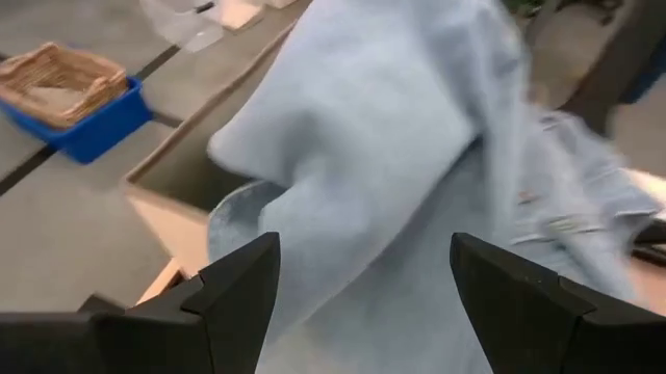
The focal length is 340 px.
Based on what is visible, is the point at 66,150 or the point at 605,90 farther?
the point at 66,150

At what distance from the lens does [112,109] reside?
1.478m

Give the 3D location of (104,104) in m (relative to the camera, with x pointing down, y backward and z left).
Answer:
(-0.380, -1.474, 1.024)

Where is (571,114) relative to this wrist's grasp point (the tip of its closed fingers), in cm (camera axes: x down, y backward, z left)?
(-10.4, -26.7, -25.6)

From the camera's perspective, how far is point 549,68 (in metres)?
2.072

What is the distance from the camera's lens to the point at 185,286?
69mm

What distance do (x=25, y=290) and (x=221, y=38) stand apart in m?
1.604

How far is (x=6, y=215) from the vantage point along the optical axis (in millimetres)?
1326

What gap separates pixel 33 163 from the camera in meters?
1.492

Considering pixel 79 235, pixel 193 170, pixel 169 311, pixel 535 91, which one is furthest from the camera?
pixel 535 91

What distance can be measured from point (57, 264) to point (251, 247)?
154.0cm

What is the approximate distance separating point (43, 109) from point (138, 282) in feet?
2.952

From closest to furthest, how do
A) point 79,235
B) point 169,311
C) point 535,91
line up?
point 169,311 → point 79,235 → point 535,91

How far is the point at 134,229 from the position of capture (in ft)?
4.352

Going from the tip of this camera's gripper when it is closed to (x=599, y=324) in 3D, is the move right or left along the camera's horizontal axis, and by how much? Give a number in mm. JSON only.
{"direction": "right", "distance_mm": 33}

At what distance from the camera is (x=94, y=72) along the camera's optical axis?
5.163ft

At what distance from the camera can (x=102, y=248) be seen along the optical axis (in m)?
1.275

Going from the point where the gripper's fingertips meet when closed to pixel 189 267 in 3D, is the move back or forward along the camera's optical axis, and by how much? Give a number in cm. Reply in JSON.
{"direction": "forward", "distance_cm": 22.2}

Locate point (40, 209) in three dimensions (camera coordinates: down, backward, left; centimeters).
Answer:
(7.8, -135.4, 120.4)

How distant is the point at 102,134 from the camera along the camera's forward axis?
149.3 centimetres

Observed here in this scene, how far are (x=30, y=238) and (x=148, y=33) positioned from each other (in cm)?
137.3

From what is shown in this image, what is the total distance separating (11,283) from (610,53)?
1.732 metres

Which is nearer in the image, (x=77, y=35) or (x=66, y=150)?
(x=66, y=150)

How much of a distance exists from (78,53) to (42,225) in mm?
853

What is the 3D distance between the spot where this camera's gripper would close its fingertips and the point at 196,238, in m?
0.200

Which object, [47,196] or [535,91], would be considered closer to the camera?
[47,196]

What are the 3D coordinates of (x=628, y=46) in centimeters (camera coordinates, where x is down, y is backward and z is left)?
(-15.5, -35.9, -31.4)
